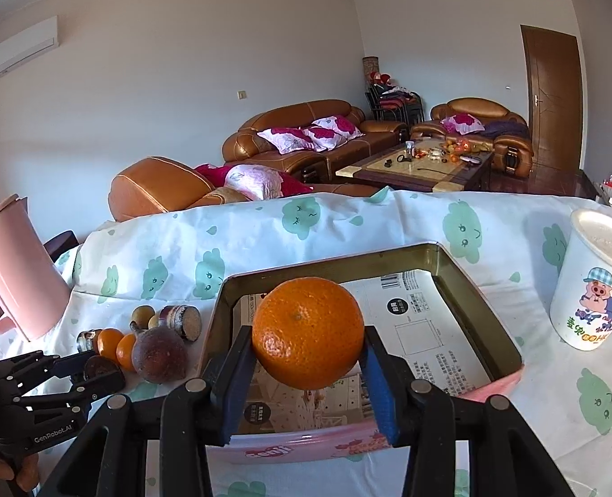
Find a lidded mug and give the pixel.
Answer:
[603,285]

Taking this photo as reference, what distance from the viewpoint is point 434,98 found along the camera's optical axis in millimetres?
3370

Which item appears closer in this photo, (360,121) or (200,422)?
(200,422)

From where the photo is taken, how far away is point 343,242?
27.4 centimetres

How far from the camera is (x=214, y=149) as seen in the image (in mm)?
2474

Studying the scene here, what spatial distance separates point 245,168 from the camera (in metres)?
1.397

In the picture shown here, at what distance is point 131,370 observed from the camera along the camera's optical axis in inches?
8.00

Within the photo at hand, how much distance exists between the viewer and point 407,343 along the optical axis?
0.649ft

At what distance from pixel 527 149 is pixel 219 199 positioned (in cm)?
307.5

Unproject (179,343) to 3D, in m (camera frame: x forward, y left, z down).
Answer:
(0.202, 0.105, 0.078)

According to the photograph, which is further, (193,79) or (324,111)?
(324,111)

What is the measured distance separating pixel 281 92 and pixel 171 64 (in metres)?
1.336

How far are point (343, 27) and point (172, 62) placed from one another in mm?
2808

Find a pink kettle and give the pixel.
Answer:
(11,267)

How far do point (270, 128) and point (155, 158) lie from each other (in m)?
1.356

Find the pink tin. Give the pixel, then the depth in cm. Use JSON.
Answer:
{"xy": [473, 312], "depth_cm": 18.1}

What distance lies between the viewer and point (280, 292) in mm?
112

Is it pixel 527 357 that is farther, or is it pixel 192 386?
pixel 527 357

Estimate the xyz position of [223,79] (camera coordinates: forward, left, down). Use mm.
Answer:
(2303, 822, -1704)

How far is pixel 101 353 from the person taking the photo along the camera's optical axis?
0.207 metres
